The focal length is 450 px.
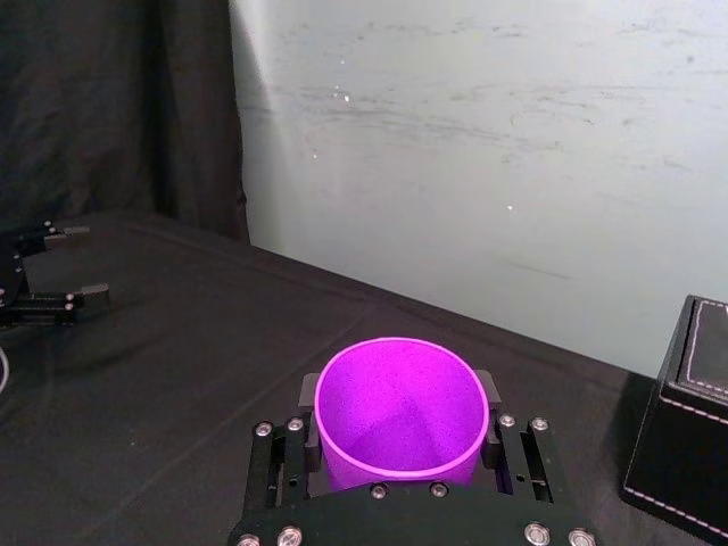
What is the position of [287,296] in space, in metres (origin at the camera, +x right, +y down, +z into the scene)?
(-0.093, 0.019, 0.516)

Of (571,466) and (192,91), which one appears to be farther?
(192,91)

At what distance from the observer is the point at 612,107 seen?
1.795ft

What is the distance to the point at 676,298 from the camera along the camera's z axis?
58.1 centimetres

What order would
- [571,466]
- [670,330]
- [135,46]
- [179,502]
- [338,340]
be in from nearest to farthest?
[179,502], [571,466], [338,340], [670,330], [135,46]

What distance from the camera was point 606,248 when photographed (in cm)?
61.1

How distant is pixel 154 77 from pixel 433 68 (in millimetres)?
467

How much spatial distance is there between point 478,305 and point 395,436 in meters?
0.608

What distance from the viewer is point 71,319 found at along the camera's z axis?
0.329 m

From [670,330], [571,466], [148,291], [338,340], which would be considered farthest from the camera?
[670,330]

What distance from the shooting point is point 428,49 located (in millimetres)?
660

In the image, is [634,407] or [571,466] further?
[634,407]

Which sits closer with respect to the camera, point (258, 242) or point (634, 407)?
point (634, 407)

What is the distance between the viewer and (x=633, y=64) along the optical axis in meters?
0.519

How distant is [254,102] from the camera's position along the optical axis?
0.920m

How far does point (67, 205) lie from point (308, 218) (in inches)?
16.86

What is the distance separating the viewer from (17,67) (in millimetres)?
630

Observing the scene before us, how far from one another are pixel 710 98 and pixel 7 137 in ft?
3.008

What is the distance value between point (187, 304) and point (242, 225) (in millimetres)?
401

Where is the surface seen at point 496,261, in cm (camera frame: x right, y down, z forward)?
(20.5, -3.1, 71.8)

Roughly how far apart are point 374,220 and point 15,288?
23.55 inches

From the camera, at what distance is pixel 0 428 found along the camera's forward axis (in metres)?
0.334

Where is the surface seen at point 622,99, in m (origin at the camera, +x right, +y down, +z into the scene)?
(0.308, -0.219, 0.538)
